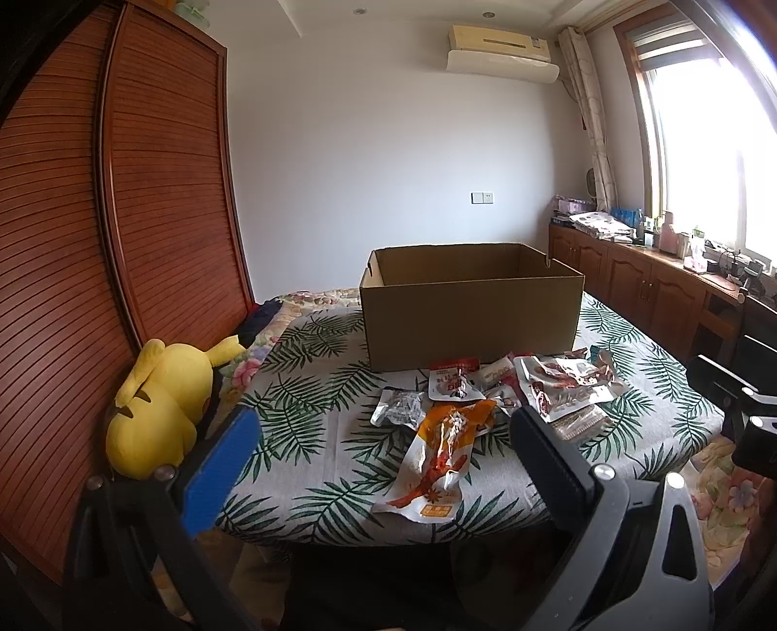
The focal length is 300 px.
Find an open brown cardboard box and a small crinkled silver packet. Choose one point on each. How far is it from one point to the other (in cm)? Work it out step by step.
Open brown cardboard box: at (470, 310), depth ≈ 36.6 cm
Small crinkled silver packet: at (399, 411), depth ≈ 30.8 cm
Difference in the image plane ≈ 14.4 cm
Depth difference = 36.6 - 30.8 = 5.8 cm
Distance = √(difference in the image plane² + depth difference²) = √(14.4² + 5.8²) = 15.5 cm
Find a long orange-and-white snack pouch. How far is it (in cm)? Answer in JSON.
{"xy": [443, 455], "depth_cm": 24.7}
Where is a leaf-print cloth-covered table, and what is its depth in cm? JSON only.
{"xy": [310, 438], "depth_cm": 30.3}
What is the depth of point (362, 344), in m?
0.492
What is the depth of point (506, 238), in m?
2.211
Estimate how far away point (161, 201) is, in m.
0.699
